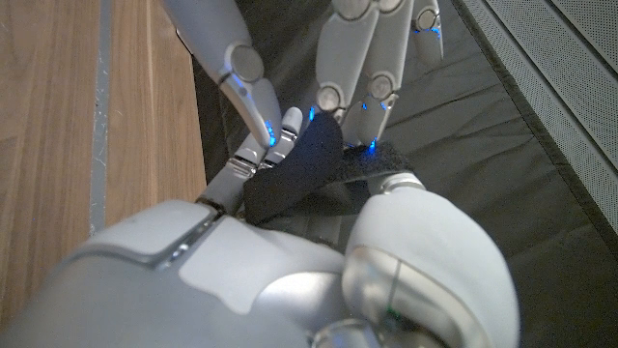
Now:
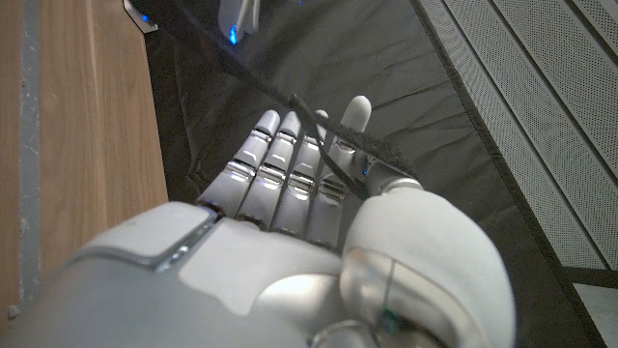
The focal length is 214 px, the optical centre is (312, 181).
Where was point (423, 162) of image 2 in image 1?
[472, 173]
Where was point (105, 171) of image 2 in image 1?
[157, 181]
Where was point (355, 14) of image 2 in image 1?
hidden
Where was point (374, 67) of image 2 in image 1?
[413, 73]
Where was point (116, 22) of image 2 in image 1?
[169, 46]
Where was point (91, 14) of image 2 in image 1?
[150, 39]
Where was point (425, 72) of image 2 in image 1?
[471, 76]
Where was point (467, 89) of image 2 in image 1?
[522, 91]
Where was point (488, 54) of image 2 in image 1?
[541, 53]
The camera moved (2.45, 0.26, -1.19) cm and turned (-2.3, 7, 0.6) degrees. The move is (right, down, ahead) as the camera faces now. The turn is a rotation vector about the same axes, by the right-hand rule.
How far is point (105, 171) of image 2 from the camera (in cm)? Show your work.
Same point in image 1: (157, 181)
Lens distortion: small
Corrected for the turn = (157, 181) rotated by (2.3, -7, -0.6) degrees = (113, 174)
Parallax in x = 113 - 105 = 8 px, too small to triangulate
Depth ≈ 37.0 cm
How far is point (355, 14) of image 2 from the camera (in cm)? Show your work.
Same point in image 1: hidden, so can't triangulate
Depth ≈ 67.2 cm
